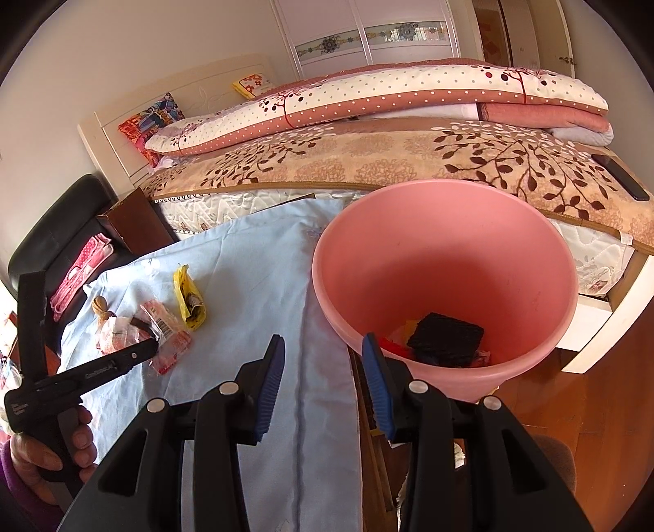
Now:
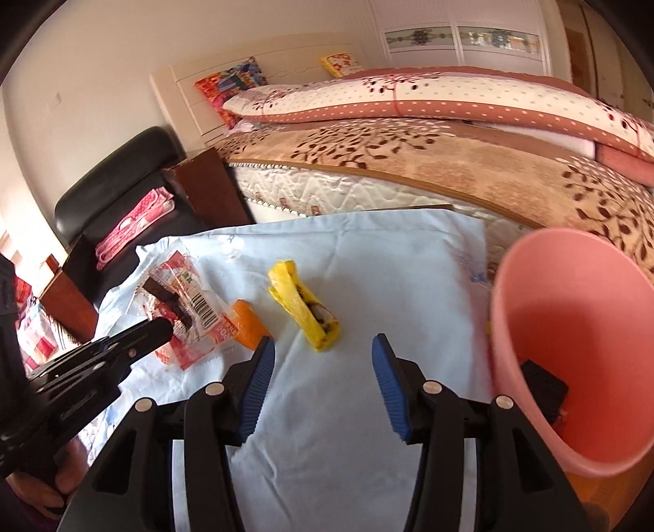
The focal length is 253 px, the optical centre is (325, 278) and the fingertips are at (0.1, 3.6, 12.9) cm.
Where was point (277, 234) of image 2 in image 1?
[182, 250]
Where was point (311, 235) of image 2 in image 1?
[204, 244]
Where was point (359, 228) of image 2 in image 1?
[237, 230]
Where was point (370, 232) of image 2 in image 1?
[245, 231]
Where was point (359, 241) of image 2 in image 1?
[236, 240]
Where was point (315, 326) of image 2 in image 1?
[185, 311]
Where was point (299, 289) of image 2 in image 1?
[182, 285]
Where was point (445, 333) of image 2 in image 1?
[288, 290]
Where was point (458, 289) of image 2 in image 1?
[302, 255]
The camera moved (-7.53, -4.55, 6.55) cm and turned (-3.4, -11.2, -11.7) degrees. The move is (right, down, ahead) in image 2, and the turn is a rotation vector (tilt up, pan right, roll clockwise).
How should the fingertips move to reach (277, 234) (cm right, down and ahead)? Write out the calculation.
Match in image 1: (182, 250)
Lens distortion: too large to triangulate
Depth ~ 30.4 cm
Right of the camera ~ -5.9 cm
Down from the camera ~ -5.4 cm
Offset = (right, down, depth) - fingertips = (-5.9, -5.4, 30.4) - (0.1, 3.6, 12.9) = (-6.0, -9.0, 17.5) cm
Between the fingers? no
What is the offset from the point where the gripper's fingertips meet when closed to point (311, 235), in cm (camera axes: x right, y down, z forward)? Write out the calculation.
Match in image 1: (204, 244)
Lens distortion: too large to triangulate
Depth ~ 28.7 cm
Right of the camera = (x - centre x) * depth / focal length = (311 - 325) * 28.7 / 253 = -1.6 cm
Down from the camera = (y - centre y) * depth / focal length = (235 - 278) * 28.7 / 253 = -4.9 cm
Offset = (right, down, depth) - fingertips = (-1.6, -4.9, 28.7) - (0.1, 3.6, 12.9) = (-1.7, -8.5, 15.8) cm
Between the fingers? no
